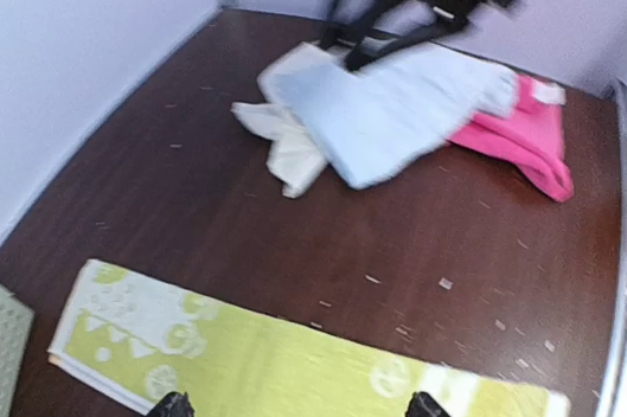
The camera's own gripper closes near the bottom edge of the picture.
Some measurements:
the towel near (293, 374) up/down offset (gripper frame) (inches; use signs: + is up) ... -6.9
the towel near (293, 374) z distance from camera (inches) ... 12.6
